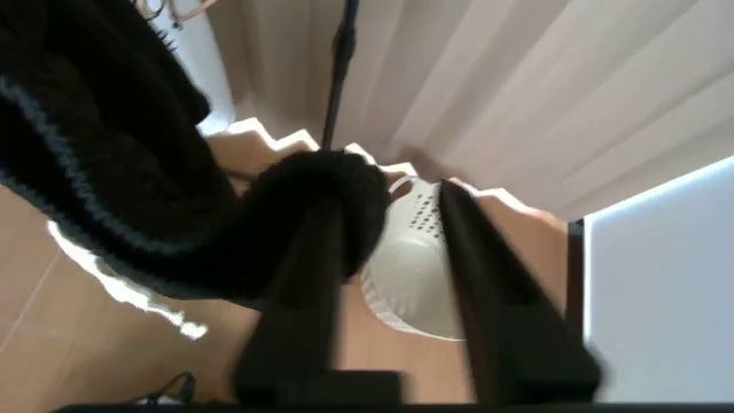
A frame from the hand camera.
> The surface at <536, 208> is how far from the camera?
around 144.1 centimetres
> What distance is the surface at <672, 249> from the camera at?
around 103.2 centimetres
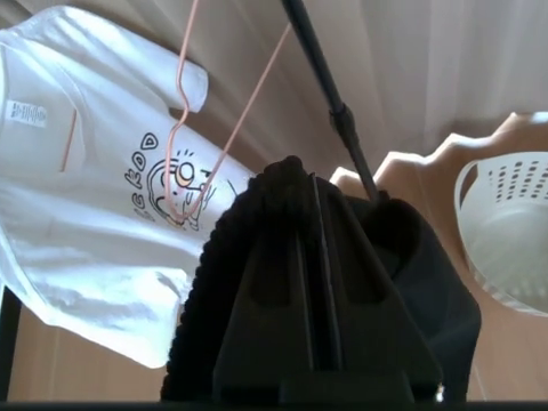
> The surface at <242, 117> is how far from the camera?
around 88.7 centimetres
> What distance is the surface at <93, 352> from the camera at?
around 152.3 centimetres
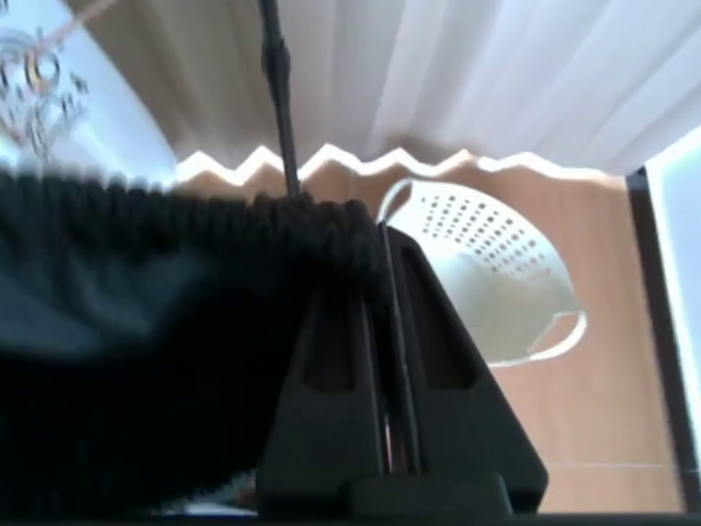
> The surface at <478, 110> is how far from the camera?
around 113.7 centimetres
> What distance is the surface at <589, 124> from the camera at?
around 118.6 centimetres
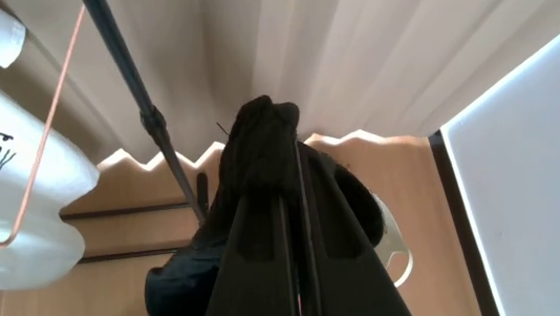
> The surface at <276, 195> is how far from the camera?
around 9.4 centimetres
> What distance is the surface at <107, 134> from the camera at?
around 104.4 centimetres
